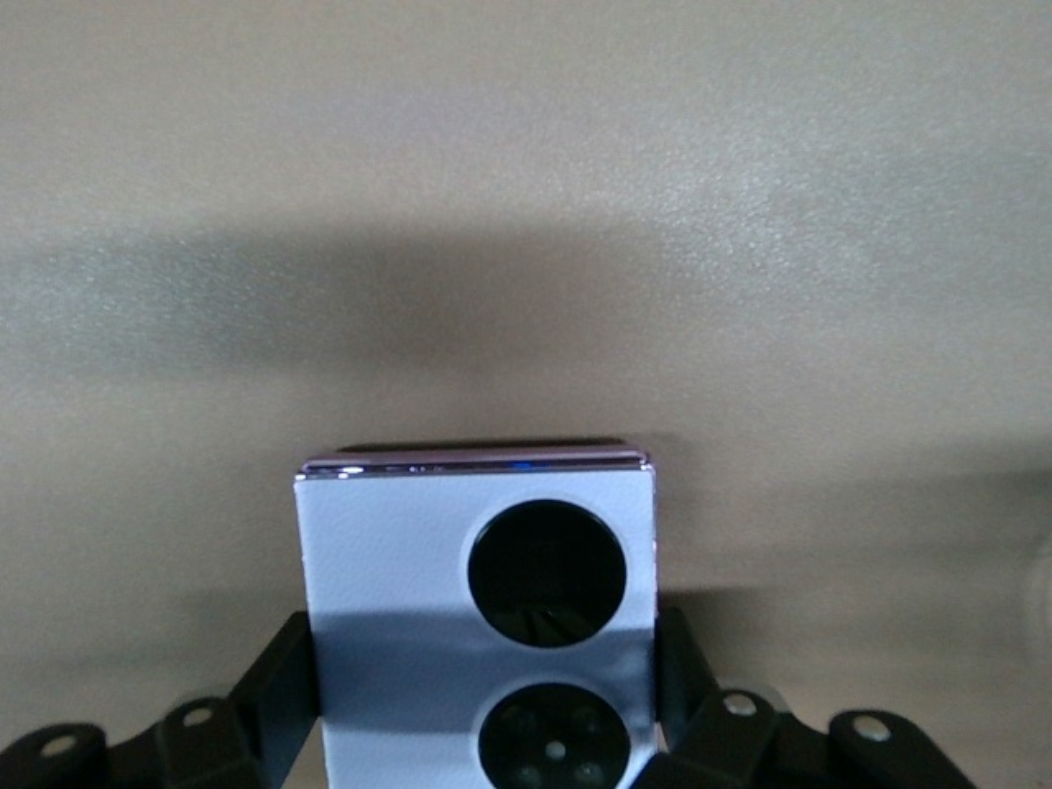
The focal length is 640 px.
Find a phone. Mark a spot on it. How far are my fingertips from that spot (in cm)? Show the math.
Where the fingertips would meet: pixel (488, 628), depth ≈ 16.4 cm
Phone: pixel (480, 576), depth ≈ 12.7 cm
Forward = object depth − fingertip depth = 12.7 − 16.4 = -3.7 cm
Right of the fingertips ≈ 0.1 cm
Down from the fingertips ≈ -2.4 cm
Distance = √(forward² + right² + down²) = √((-3.7)² + 0.1² + (-2.4)²) = 4.4 cm
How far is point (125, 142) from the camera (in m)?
0.131
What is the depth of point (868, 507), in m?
0.140
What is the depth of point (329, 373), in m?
0.139
